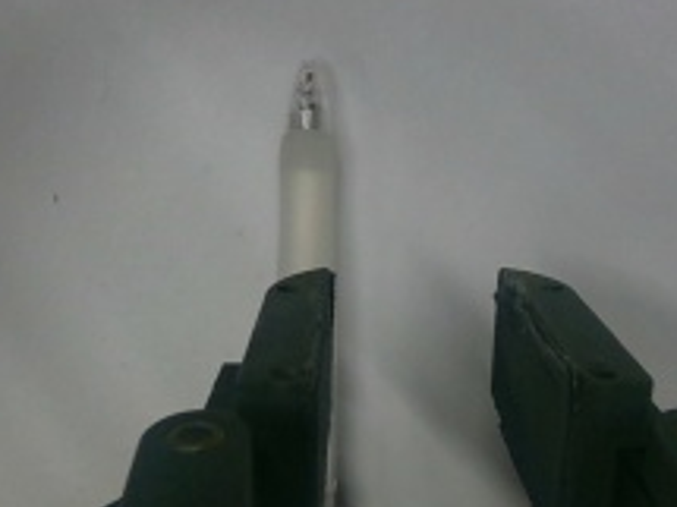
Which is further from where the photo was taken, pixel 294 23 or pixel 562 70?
pixel 294 23

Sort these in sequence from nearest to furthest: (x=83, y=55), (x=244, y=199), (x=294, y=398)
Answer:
1. (x=294, y=398)
2. (x=244, y=199)
3. (x=83, y=55)

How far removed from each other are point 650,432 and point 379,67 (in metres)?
0.096

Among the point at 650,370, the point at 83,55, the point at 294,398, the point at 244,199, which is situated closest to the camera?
the point at 294,398

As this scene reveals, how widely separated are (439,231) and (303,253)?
27mm

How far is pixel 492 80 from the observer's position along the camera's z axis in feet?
0.443

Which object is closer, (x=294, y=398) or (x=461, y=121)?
(x=294, y=398)

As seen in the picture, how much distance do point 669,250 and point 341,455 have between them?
0.071m

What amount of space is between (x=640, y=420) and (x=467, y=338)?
2.22 inches

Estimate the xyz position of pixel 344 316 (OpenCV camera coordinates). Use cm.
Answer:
(0.1, 1.3, 13.7)

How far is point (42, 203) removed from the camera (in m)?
0.166

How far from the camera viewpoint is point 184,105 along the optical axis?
15.7 centimetres

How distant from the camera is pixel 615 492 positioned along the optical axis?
0.073 meters

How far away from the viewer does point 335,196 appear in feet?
0.463

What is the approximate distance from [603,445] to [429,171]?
7.4 cm

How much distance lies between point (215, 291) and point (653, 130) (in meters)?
0.092

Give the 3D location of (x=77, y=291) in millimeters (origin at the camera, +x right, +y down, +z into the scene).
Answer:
(-60, 9, 159)

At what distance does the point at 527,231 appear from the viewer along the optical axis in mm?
128

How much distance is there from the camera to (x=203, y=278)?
0.487 feet

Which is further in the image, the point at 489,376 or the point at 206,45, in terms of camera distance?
the point at 206,45

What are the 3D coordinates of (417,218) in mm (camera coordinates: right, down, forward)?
(16, -7, 135)

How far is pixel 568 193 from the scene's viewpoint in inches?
4.98

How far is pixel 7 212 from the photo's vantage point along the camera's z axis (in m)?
0.169
